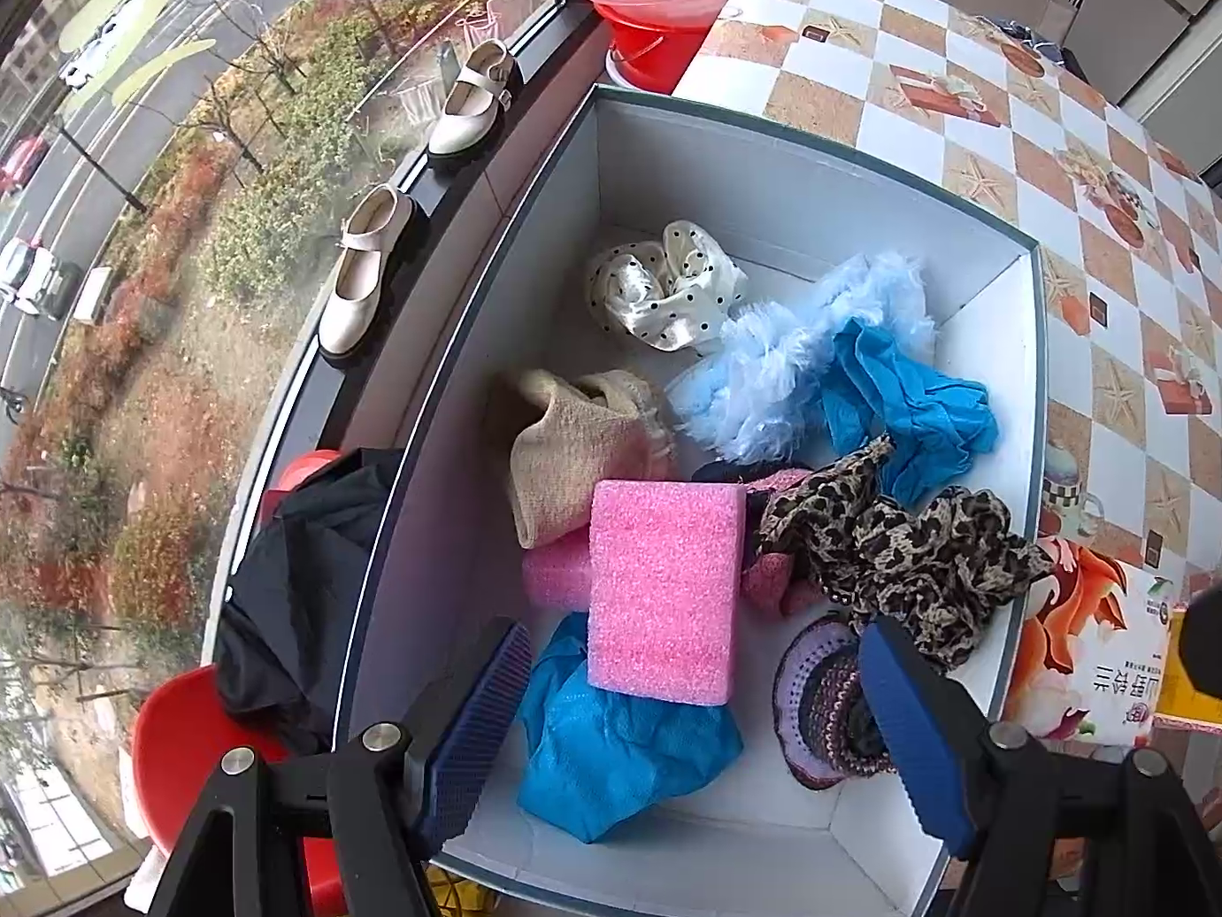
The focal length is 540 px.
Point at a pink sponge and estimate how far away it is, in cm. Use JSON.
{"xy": [664, 589], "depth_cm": 16.4}
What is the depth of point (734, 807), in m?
0.224
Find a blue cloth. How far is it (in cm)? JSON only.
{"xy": [910, 412], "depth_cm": 19.9}
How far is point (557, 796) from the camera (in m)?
0.169
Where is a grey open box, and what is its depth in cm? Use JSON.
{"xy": [779, 174], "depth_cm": 20.7}
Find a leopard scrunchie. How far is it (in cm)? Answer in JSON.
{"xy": [901, 546], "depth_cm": 15.7}
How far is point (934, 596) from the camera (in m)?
0.158
